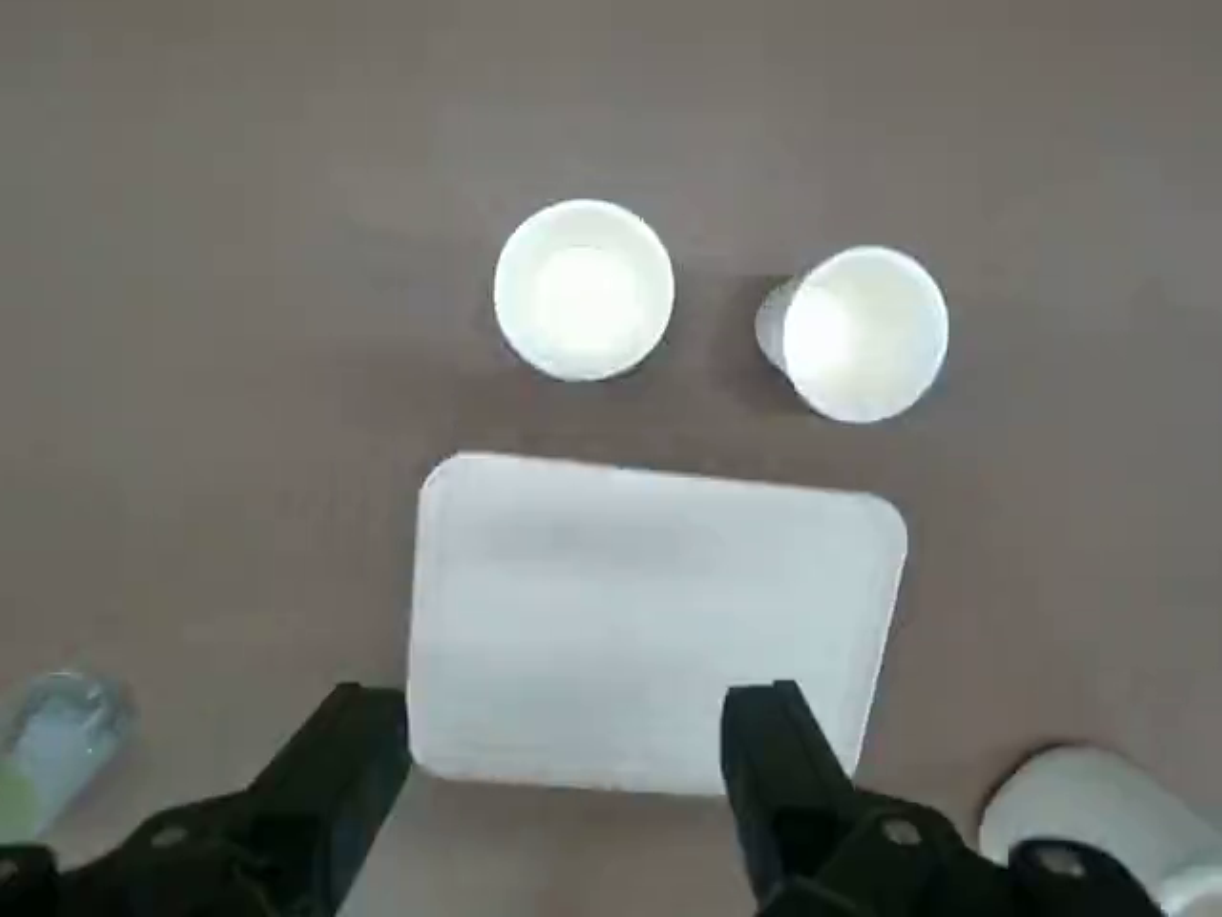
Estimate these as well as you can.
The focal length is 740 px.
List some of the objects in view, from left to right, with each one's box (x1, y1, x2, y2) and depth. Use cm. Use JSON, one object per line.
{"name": "clear plastic bottle", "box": [0, 671, 136, 842], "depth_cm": 42.7}
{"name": "white rectangular tray", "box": [407, 453, 907, 795], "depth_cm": 47.5}
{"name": "white cup", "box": [495, 199, 674, 380], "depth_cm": 42.6}
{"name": "white cup", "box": [756, 246, 949, 424], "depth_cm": 42.6}
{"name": "white cup", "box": [980, 747, 1222, 917], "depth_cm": 46.8}

